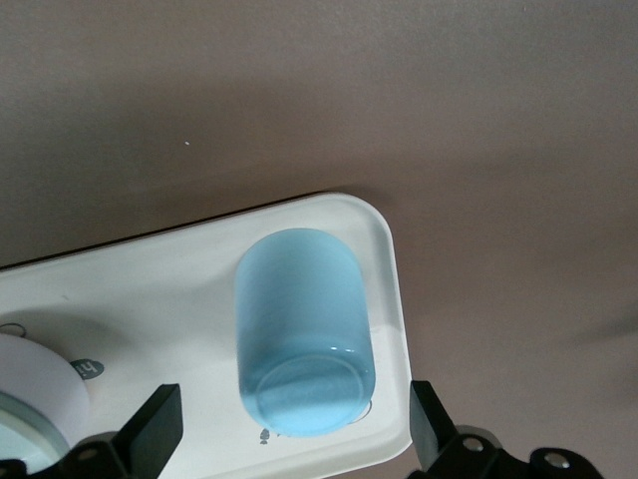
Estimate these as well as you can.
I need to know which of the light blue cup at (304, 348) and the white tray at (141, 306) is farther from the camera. the white tray
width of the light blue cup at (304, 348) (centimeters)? approx. 5.8 centimeters
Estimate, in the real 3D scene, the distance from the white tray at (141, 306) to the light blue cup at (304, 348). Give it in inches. approx. 5.0 inches
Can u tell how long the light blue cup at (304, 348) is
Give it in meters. approx. 0.101 meters
